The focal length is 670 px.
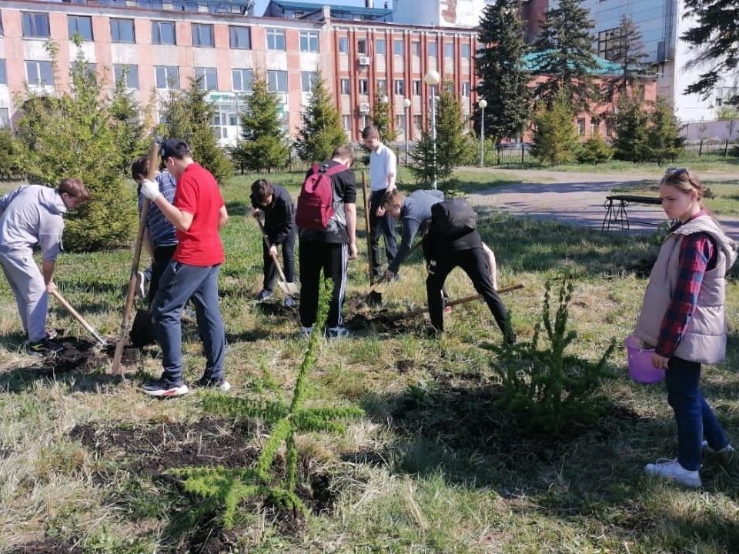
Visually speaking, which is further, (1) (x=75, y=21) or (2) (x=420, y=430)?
(1) (x=75, y=21)

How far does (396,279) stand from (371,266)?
325mm

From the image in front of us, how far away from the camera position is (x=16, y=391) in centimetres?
449

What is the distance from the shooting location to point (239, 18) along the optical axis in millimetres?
43833

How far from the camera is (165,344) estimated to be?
418 cm

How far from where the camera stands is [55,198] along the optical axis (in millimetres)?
5217

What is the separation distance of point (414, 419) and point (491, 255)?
5.65ft

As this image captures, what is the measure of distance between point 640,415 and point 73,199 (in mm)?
4269

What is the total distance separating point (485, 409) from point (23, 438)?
2.62 meters

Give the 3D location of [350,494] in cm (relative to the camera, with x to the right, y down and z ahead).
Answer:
(-9, 101, 314)

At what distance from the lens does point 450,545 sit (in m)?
2.78

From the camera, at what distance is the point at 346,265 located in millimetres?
5606

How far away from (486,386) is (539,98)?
42398 mm

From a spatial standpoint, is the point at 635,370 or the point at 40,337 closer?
the point at 635,370

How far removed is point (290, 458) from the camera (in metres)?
3.01

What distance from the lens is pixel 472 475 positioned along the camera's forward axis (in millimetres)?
3358

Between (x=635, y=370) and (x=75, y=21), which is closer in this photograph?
(x=635, y=370)

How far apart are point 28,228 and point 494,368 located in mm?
3678

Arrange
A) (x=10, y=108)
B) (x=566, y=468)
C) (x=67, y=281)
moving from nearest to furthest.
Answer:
(x=566, y=468) < (x=67, y=281) < (x=10, y=108)

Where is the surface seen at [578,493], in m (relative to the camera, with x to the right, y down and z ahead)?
(0.98, 1.02, 3.17)

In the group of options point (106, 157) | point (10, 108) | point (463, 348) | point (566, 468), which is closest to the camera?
point (566, 468)

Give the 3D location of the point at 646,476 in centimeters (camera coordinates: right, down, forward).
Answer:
(131, 95, 320)

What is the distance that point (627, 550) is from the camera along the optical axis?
2.74m
